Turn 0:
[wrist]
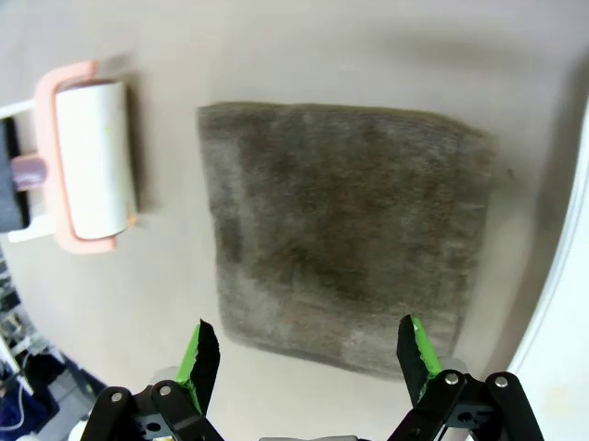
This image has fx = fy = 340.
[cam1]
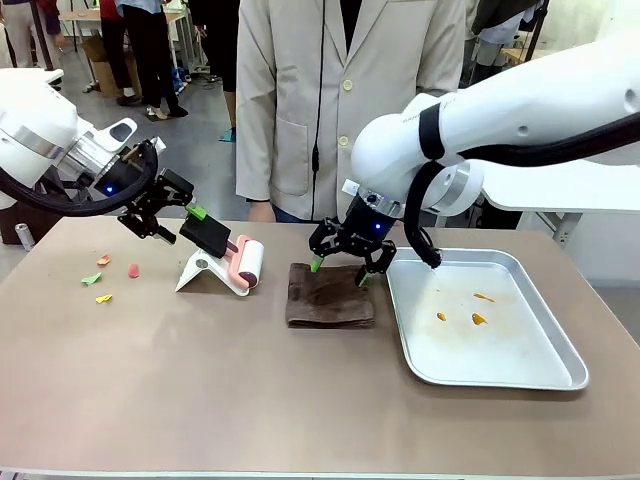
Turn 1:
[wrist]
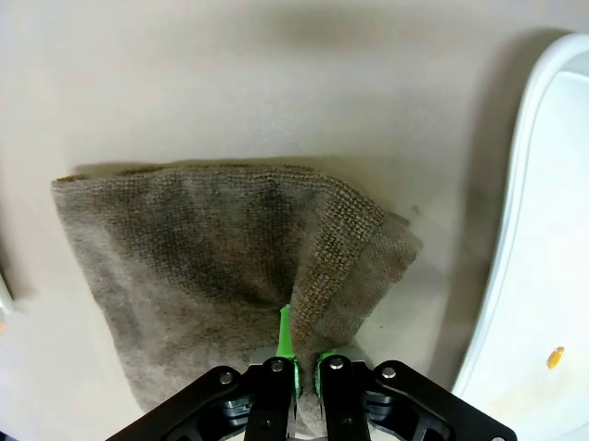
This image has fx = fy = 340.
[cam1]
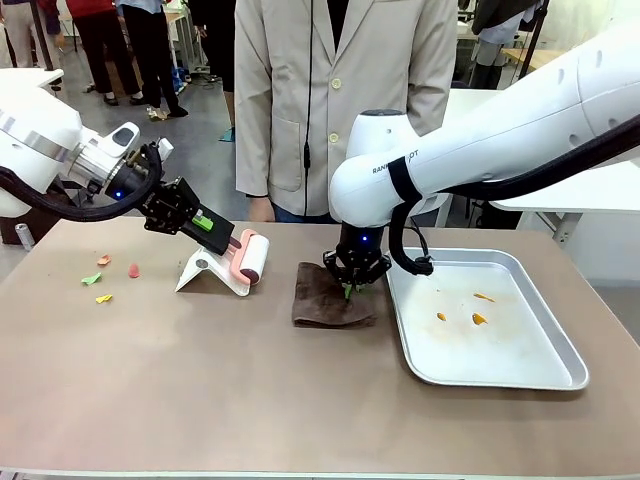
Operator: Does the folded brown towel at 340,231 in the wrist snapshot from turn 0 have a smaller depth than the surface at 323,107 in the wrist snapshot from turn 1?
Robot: Nope
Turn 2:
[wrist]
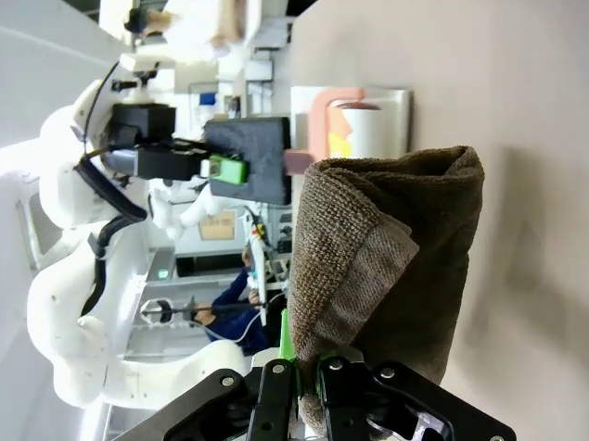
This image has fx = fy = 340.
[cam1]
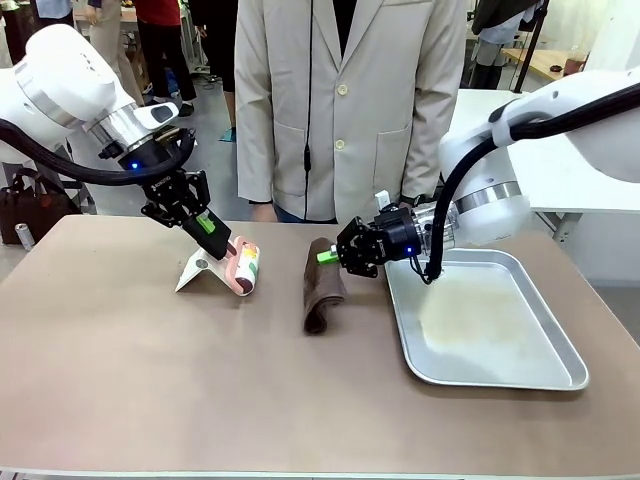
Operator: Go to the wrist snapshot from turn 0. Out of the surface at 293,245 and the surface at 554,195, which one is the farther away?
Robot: The surface at 293,245
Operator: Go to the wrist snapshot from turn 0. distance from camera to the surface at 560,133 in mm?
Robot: 126 millimetres
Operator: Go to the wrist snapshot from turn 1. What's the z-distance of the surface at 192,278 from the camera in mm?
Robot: 138 millimetres
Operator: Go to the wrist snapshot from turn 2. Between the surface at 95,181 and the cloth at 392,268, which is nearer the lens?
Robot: The cloth at 392,268
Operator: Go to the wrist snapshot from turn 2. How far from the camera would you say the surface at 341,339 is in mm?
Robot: 112 millimetres
